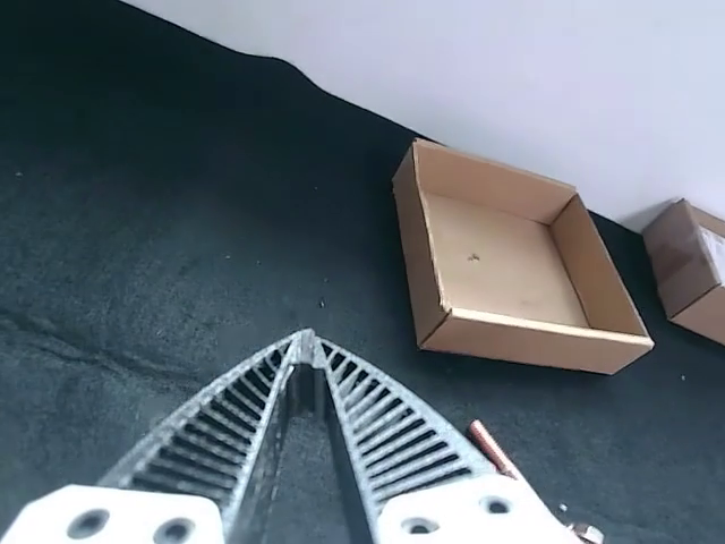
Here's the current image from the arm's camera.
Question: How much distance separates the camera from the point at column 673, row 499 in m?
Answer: Roughly 0.318 meters.

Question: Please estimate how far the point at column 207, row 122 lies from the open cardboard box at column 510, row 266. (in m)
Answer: Roughly 0.247 meters.

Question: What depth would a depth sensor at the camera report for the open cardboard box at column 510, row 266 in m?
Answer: Roughly 0.397 meters.

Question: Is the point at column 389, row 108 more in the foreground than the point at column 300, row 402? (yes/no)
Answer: No.

